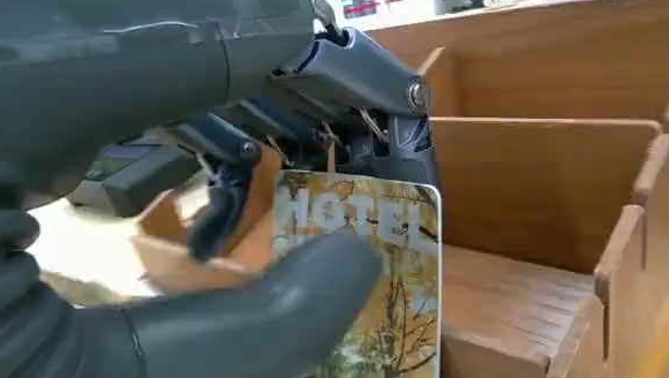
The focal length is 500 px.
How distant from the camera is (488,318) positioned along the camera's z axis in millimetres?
164

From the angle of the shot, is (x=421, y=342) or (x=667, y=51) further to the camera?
(x=667, y=51)

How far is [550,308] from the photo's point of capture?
15.7 cm

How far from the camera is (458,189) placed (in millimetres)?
188

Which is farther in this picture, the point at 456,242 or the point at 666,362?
the point at 456,242

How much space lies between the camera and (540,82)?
195 millimetres

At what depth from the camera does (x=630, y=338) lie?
4.70 inches

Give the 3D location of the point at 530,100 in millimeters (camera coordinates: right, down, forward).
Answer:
(83, -37, 202)

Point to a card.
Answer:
(376, 315)

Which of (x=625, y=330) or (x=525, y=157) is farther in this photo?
(x=525, y=157)

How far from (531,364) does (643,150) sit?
0.077 meters

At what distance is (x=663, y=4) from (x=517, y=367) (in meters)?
0.132

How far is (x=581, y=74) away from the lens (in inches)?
7.13

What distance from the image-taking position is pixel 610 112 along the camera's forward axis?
179mm

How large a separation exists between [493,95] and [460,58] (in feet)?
0.072

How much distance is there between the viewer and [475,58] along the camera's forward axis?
212 mm

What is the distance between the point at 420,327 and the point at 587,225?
0.261 ft

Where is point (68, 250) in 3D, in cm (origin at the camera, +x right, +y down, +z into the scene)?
(-23.5, 5.6, 46.6)
